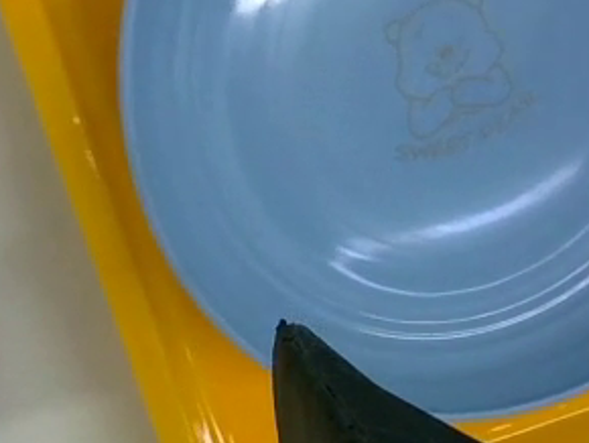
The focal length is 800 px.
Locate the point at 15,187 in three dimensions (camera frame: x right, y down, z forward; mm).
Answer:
(-101, -12, 278)

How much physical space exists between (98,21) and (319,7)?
8.4cm

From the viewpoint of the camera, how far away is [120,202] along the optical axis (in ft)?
0.757

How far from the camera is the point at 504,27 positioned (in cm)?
24.6

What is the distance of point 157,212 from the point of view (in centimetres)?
20.4

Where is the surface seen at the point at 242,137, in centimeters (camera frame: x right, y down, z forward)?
(-1.6, -2.5, 23.6)

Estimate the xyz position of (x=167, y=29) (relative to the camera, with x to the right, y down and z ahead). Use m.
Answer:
(-0.035, -0.053, 0.219)

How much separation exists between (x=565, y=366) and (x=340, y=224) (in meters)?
0.079

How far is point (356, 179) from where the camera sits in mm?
247

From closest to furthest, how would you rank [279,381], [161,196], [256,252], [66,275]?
[279,381] → [161,196] → [256,252] → [66,275]

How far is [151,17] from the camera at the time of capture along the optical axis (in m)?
0.212

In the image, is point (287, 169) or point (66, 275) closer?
point (287, 169)

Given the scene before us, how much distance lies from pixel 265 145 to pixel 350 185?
2.9 cm

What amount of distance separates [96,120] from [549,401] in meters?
0.155

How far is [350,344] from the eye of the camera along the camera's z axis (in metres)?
0.247

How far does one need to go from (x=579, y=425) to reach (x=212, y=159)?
192mm

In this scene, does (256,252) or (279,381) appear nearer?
(279,381)

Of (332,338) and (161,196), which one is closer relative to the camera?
(161,196)

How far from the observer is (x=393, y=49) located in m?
0.242

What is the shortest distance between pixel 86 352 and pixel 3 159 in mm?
79

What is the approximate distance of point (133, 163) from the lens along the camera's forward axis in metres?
0.199

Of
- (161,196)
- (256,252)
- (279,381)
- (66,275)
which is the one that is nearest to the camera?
(279,381)

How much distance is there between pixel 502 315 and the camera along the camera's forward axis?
0.258 meters
